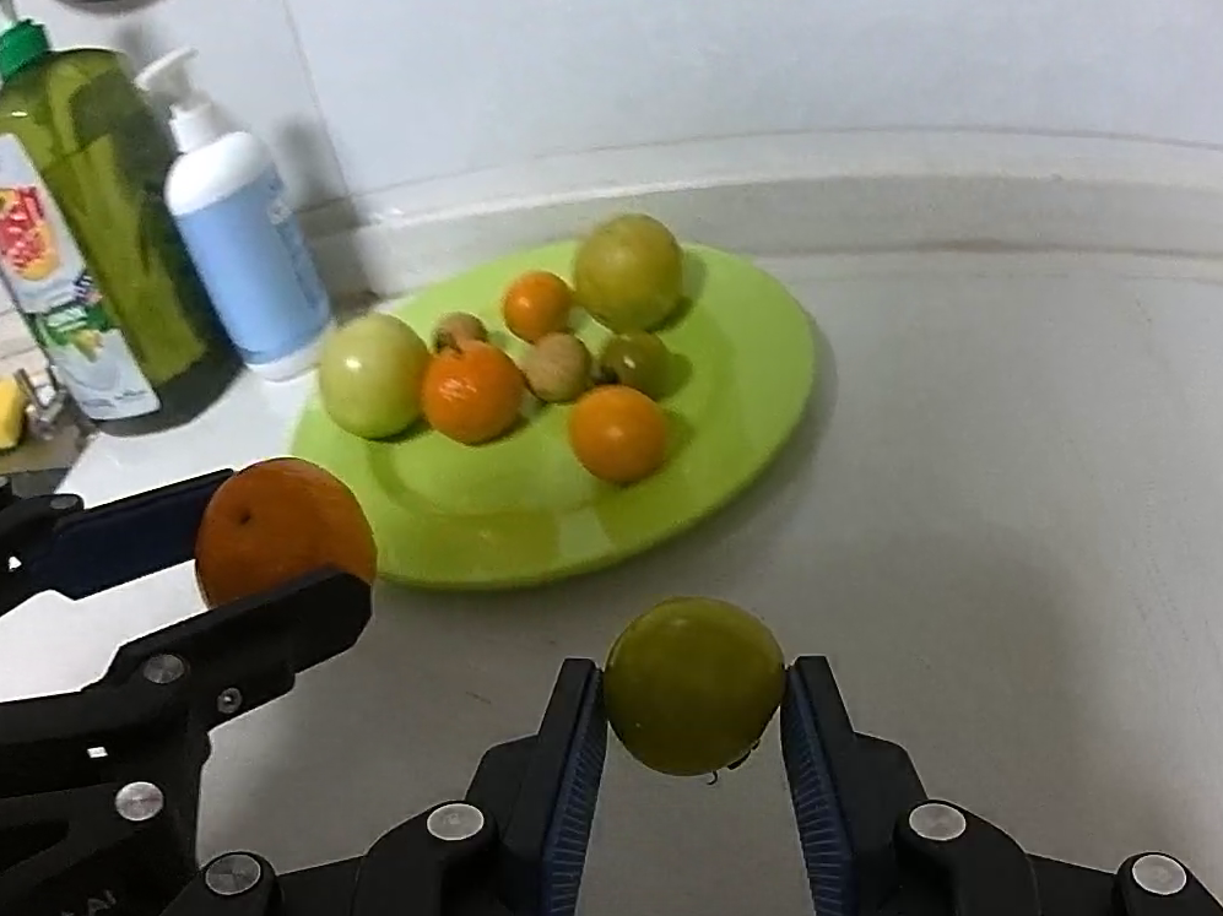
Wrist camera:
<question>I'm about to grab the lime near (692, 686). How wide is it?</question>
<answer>That'd be about 2.7 cm.</answer>
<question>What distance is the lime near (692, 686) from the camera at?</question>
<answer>The camera is 11.1 cm from the lime near (692, 686).</answer>
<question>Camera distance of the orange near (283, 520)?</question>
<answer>Around 13.3 cm.</answer>
